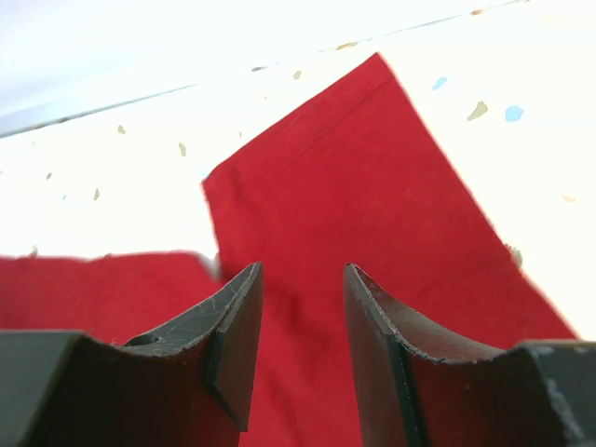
Operator: From where this photo was taken, how far away is the surface at 415,420?
a. 8.8cm b. 12.7cm c. 6.1cm
Robot: c. 6.1cm
Operator: From where this photo was taken, how far away is the surface at 496,151?
a. 24.6cm b. 17.5cm c. 12.4cm
Robot: a. 24.6cm
Operator: From where this photo was taken, how far away is the surface at 333,102?
a. 28.5cm b. 14.7cm
Robot: a. 28.5cm
Operator: From where this photo was taken, how far away is the surface at 574,169?
a. 35.1cm b. 53.5cm c. 81.5cm d. 23.0cm
Robot: d. 23.0cm
Operator: From where this photo was taken, how far away is the surface at 235,369?
a. 9.1cm b. 14.5cm c. 36.6cm d. 23.0cm
Robot: a. 9.1cm
Operator: From where this photo was taken, how far away is the surface at 288,319?
a. 48.8cm b. 28.5cm c. 83.6cm d. 143.1cm
Robot: b. 28.5cm
